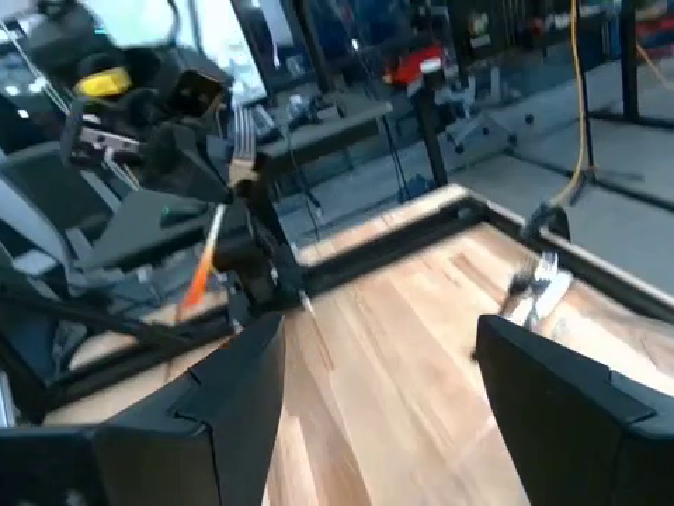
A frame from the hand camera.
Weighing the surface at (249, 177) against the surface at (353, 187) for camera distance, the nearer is the surface at (249, 177).
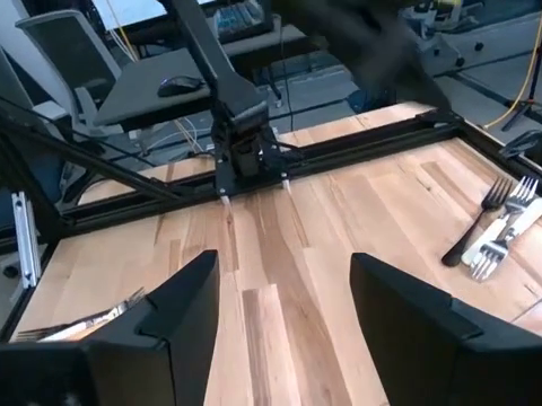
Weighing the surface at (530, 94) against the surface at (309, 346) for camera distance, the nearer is the surface at (309, 346).
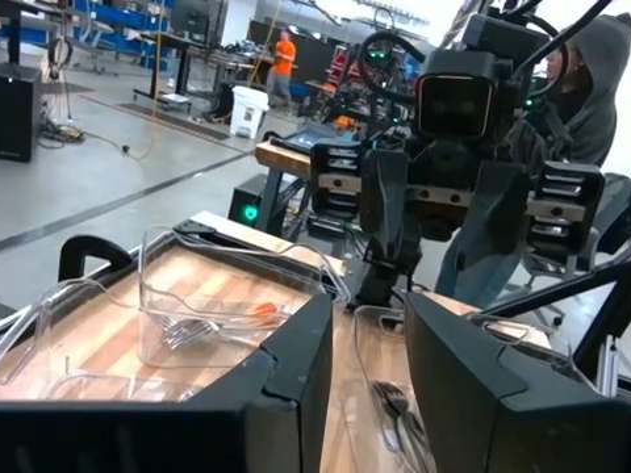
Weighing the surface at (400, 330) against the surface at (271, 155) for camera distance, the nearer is the surface at (400, 330).
